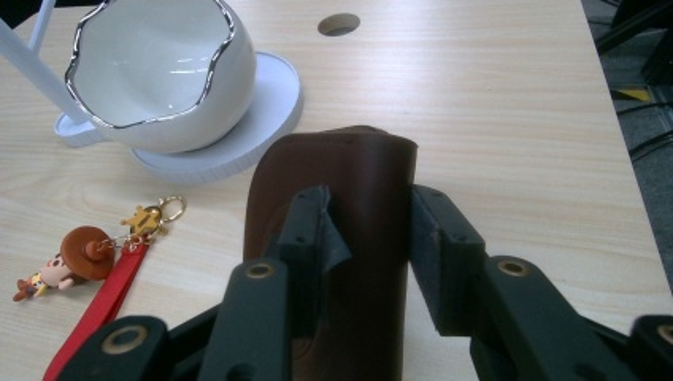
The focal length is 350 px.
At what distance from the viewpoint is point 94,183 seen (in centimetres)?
30.7

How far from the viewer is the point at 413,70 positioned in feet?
1.062

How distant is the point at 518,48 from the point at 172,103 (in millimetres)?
318

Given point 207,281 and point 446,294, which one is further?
point 207,281

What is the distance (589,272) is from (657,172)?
979mm

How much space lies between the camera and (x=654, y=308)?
17.7 centimetres

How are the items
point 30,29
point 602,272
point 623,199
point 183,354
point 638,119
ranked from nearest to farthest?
point 183,354
point 602,272
point 623,199
point 30,29
point 638,119

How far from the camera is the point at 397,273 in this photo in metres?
0.095

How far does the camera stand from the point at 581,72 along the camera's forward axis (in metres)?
0.283

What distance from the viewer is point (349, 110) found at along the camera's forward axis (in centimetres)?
30.6

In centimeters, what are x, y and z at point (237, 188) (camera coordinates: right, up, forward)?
(-7.8, 0.2, 27.5)

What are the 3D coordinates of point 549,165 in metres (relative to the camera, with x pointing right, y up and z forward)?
(0.148, 0.017, 0.237)

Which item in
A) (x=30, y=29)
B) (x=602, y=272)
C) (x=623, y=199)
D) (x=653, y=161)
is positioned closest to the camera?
(x=602, y=272)

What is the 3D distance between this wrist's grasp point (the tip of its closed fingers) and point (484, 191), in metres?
0.153

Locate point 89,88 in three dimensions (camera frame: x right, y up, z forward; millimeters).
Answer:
(-183, 76, 254)

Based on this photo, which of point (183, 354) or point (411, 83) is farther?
point (411, 83)

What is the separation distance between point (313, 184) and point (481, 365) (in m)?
0.062

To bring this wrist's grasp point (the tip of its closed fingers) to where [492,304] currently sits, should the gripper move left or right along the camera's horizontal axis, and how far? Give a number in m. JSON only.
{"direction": "right", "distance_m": 0.020}

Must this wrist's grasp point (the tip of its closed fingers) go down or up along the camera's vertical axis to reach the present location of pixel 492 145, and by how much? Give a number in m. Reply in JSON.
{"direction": "up", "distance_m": 0.040}

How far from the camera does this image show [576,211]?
0.702 ft

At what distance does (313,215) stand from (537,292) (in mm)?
49

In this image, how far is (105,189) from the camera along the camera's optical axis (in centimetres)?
30.0

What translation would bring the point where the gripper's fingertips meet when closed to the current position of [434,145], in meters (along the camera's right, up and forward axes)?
(0.067, 0.041, 0.153)

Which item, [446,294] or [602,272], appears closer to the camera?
[446,294]

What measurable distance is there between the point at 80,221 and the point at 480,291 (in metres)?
0.321

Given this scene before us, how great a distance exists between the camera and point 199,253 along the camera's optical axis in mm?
245

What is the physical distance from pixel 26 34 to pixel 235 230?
1.860 ft
